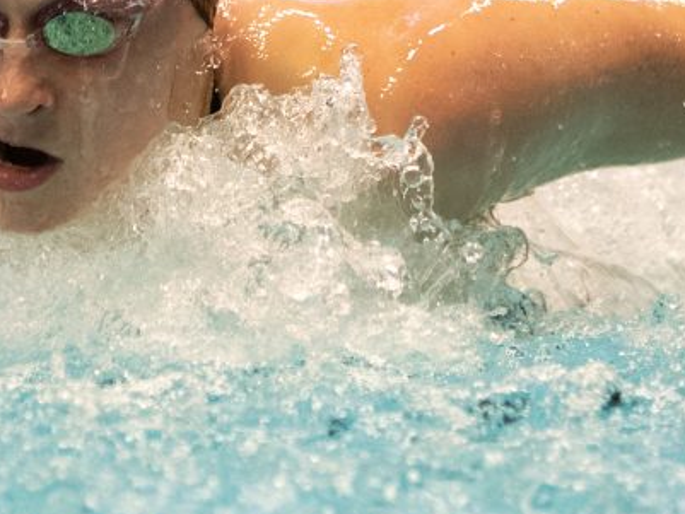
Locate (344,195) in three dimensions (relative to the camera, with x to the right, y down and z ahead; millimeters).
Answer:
(2, -65, 4448)

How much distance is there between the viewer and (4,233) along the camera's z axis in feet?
14.3

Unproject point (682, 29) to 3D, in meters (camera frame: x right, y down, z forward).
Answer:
(0.36, -0.24, 4.46)

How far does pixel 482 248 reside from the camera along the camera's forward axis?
465cm

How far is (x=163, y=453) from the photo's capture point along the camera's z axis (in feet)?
13.7

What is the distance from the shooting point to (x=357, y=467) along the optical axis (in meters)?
4.14

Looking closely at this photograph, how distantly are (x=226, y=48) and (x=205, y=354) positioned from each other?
0.33m

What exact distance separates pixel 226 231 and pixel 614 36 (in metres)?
0.46

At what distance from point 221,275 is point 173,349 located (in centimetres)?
10

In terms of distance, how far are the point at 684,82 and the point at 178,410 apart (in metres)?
0.65

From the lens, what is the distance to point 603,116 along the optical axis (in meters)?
4.47

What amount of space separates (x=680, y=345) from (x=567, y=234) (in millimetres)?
500

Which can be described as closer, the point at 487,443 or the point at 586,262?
the point at 487,443

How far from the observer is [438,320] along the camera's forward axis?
4600mm

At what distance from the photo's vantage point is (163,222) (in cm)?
444

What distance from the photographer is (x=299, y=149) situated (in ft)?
14.5

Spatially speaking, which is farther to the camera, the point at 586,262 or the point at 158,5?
the point at 586,262

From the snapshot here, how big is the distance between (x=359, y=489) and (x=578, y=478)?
22cm

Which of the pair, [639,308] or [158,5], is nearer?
[158,5]

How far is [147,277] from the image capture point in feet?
14.9

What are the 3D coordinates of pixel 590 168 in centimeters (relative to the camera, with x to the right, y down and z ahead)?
(27, -10, 462)
